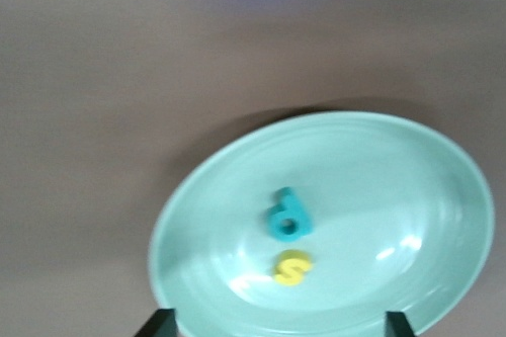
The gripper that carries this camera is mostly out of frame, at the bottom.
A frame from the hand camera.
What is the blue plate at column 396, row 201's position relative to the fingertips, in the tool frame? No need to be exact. Move the gripper 63 mm to the right, 39 mm up and 75 mm forward.
